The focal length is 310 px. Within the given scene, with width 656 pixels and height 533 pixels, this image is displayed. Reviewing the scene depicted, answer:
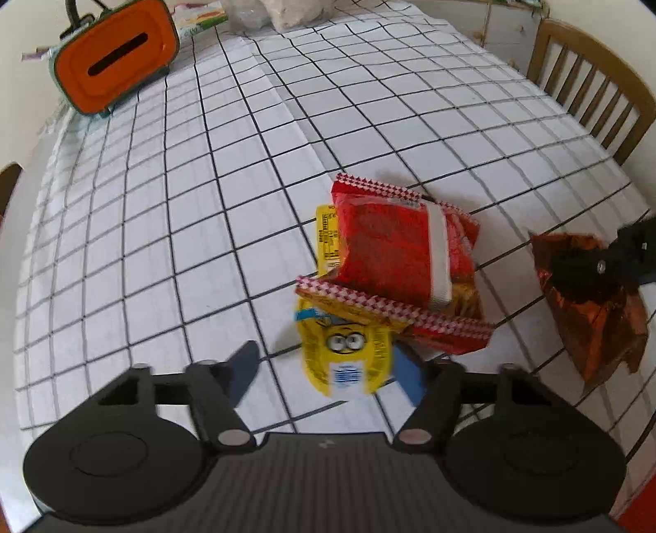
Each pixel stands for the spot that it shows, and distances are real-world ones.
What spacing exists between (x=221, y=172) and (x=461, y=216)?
189 millimetres

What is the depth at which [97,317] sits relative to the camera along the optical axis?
0.187m

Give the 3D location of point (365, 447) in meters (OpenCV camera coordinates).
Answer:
(0.008, 0.037, 0.055)

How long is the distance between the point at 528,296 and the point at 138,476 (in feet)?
0.705

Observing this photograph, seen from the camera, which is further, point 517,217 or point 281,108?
point 281,108

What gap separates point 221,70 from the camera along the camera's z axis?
33.8 centimetres

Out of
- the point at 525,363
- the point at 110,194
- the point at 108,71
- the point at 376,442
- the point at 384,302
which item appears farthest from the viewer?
the point at 108,71

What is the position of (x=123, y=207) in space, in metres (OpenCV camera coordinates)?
(-0.188, -0.055, 0.236)

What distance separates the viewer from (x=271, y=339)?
0.174m

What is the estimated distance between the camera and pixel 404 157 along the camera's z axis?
0.763 ft

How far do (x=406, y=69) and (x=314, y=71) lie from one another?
10.8 cm

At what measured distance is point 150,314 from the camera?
18.6cm

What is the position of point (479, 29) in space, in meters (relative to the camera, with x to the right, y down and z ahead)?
(0.399, -0.624, 0.555)

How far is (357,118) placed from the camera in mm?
260

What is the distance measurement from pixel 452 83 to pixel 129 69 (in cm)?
43.3

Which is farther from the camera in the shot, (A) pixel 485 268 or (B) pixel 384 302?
(A) pixel 485 268

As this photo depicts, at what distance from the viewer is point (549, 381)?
0.145 m

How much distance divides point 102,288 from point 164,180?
0.363 feet

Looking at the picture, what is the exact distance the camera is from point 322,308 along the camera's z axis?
14.5 centimetres

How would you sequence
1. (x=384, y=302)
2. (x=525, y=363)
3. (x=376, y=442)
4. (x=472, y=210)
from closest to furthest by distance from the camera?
(x=376, y=442), (x=384, y=302), (x=525, y=363), (x=472, y=210)

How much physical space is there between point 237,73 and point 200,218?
238mm

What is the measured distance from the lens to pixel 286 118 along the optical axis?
0.267 meters

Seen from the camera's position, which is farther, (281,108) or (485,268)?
(281,108)
